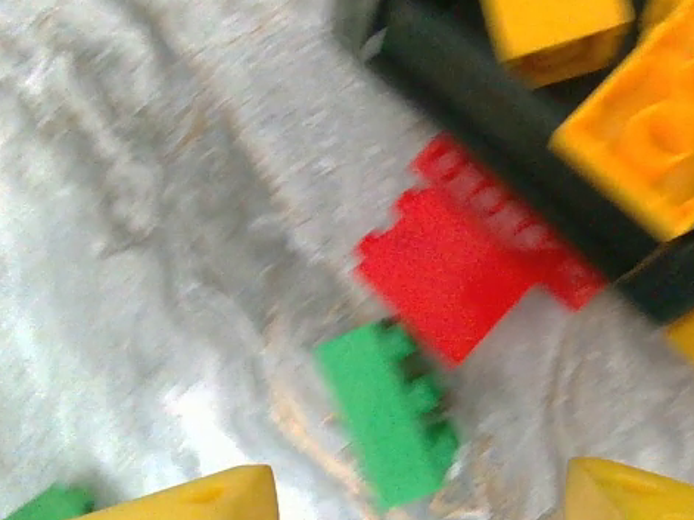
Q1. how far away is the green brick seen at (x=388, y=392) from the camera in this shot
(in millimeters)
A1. Around 154 millimeters

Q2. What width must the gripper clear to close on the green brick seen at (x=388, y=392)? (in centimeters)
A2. Around 2.8 centimeters

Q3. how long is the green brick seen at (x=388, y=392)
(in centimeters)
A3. Around 4.7 centimeters

